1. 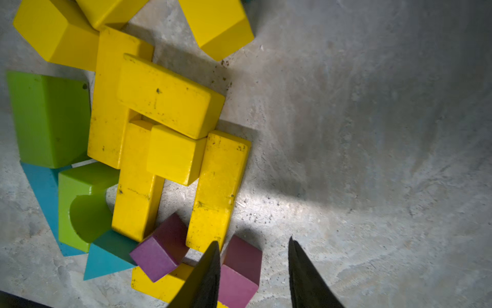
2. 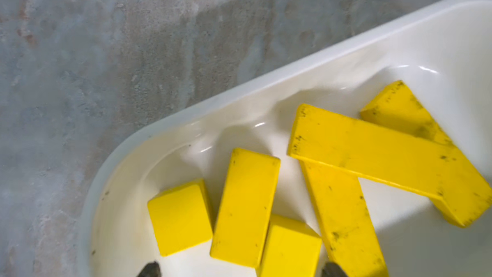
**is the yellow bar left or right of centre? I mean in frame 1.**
left

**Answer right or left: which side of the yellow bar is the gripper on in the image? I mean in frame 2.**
left

